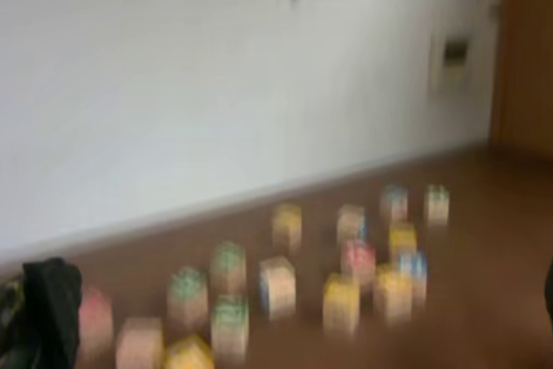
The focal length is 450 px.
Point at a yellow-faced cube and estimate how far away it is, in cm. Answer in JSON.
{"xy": [340, 291], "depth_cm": 44.8}
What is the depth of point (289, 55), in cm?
75.0
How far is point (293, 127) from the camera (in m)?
0.78
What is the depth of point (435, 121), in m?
1.00
